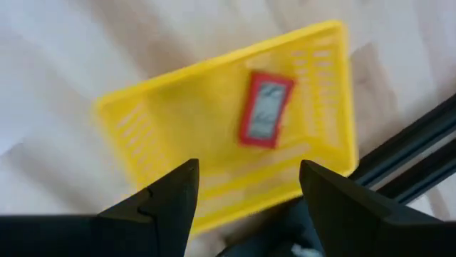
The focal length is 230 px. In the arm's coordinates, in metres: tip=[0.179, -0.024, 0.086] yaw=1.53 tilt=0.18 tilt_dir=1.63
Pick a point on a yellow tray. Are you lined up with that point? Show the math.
Yellow tray: at (169, 118)
Spot straight below the gripper: (220, 113)
Offset right in the picture ~ -0.042 m
Offset up in the picture ~ -0.003 m
Picture right, in the arm's axes = (cos(yaw), sin(yaw)) = (cos(1.53), sin(1.53)) = (0.041, 0.999)
Picture up, in the arm's axes = (-sin(yaw), cos(yaw)) = (-0.999, 0.041)
Move = offset right * picture right + offset up * picture up = -0.042 * (0.041, 0.999) + (-0.003) * (-0.999, 0.041) = (0.001, -0.042) m
New position = tip + move = (0.179, -0.024) + (0.001, -0.042) = (0.180, -0.066) m
Distance to move = sqrt(0.001**2 + (-0.042)**2) = 0.042 m
Lined up (within 0.02 m)? 0.042 >= 0.02, so no
